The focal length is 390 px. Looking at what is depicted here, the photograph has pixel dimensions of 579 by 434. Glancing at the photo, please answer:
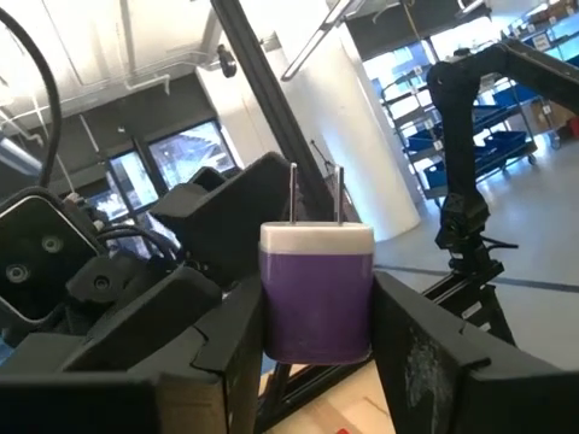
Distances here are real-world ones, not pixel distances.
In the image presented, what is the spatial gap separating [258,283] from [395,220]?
4.454 metres

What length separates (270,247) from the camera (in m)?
0.096

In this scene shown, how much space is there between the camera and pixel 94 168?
4.323 m

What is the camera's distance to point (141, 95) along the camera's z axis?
4.509m

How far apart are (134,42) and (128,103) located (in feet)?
3.684

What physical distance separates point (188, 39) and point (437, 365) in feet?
14.239

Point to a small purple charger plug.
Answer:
(315,299)

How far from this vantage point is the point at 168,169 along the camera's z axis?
179.53 inches

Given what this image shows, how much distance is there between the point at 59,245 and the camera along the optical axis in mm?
154

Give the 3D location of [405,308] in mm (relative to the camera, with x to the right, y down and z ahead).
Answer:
(24, 19, 81)

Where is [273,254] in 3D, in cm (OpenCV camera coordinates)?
(-0.4, 0.9, 9.6)

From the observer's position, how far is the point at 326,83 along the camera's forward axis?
4.371 m

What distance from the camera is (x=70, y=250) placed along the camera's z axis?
155 mm

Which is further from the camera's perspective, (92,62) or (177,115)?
(177,115)

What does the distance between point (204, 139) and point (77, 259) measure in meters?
4.687

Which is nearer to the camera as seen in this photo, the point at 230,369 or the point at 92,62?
the point at 230,369

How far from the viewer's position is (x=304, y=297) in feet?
0.319

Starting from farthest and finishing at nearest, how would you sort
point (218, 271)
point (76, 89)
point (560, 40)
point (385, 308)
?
point (560, 40) → point (76, 89) → point (218, 271) → point (385, 308)
